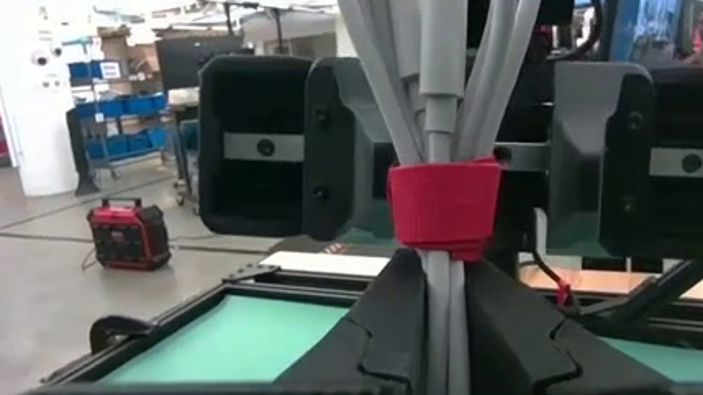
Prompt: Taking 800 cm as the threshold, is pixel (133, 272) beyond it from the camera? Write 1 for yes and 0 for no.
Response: 0

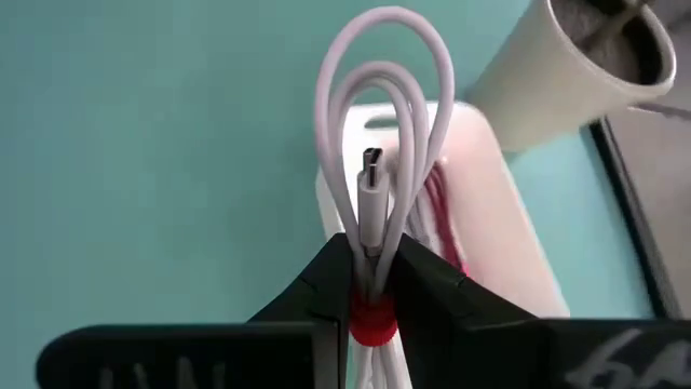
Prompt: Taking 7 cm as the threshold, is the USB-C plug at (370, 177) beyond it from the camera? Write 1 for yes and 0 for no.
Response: 1

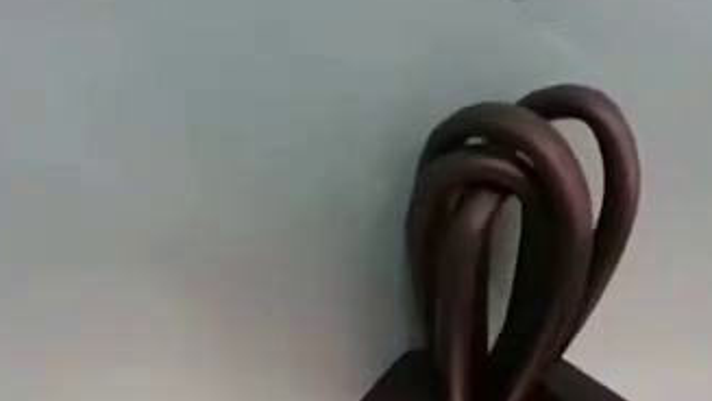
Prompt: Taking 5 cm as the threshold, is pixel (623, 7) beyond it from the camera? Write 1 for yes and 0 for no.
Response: 1

